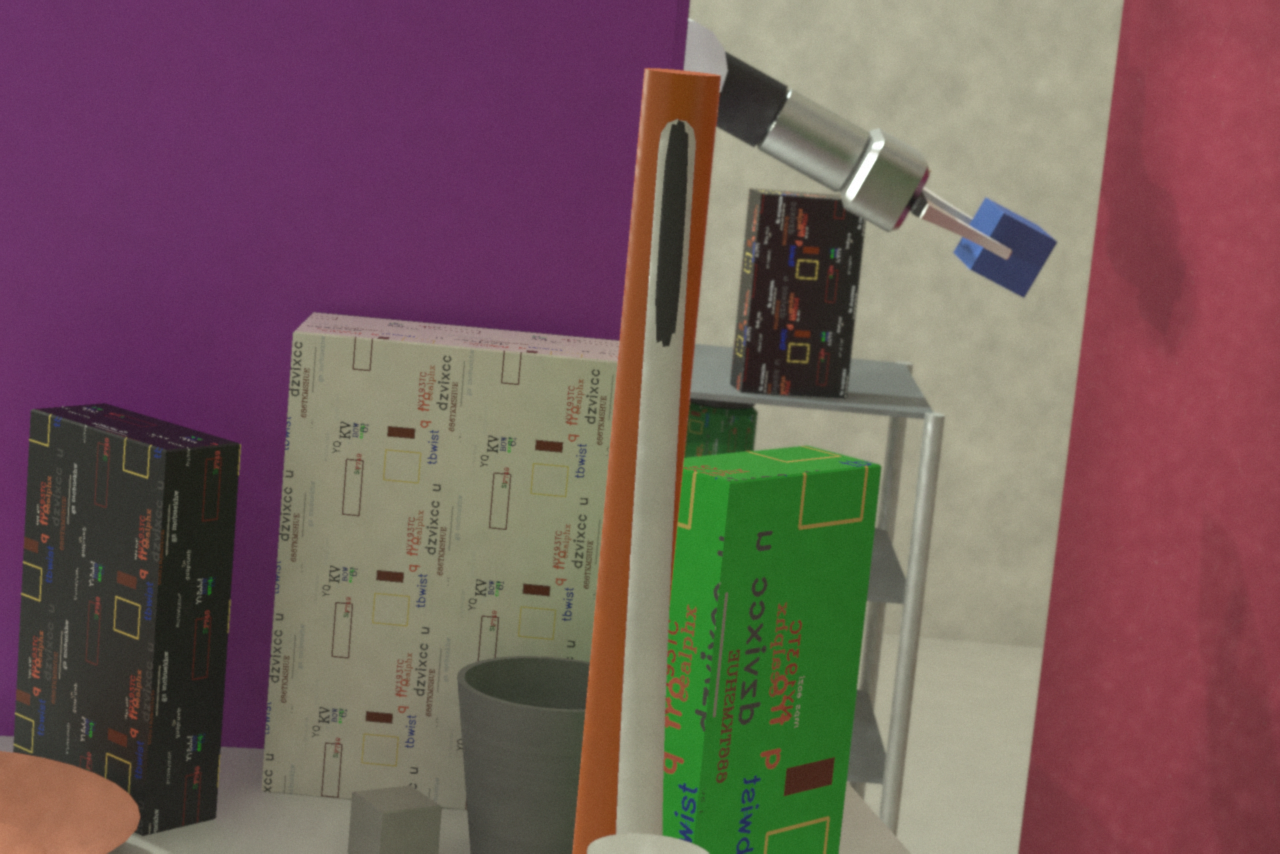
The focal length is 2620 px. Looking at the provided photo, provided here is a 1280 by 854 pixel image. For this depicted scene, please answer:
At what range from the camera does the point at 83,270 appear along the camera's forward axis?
1141mm

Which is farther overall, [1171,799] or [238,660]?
[1171,799]

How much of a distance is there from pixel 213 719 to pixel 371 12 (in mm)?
311

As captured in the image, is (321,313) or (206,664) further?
(321,313)

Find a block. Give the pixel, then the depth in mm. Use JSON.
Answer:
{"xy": [394, 822], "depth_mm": 1044}

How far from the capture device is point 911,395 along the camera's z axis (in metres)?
2.279

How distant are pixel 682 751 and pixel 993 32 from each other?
11.995ft

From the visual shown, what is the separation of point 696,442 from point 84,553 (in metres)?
1.302

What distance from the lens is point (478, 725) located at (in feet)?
3.425

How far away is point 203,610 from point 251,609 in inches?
4.44

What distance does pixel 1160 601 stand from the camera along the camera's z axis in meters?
1.738

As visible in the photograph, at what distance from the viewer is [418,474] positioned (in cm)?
110.7

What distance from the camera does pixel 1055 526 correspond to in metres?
4.663

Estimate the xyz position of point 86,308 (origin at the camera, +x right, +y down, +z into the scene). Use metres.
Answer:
(-0.242, -0.052, 1.144)

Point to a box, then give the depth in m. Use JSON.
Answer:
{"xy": [426, 538], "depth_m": 1.112}

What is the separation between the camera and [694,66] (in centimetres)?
166.7

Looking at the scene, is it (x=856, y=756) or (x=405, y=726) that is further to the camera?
(x=856, y=756)

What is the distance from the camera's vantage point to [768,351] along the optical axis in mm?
2205

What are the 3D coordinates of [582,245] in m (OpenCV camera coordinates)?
(-0.026, -0.081, 1.166)
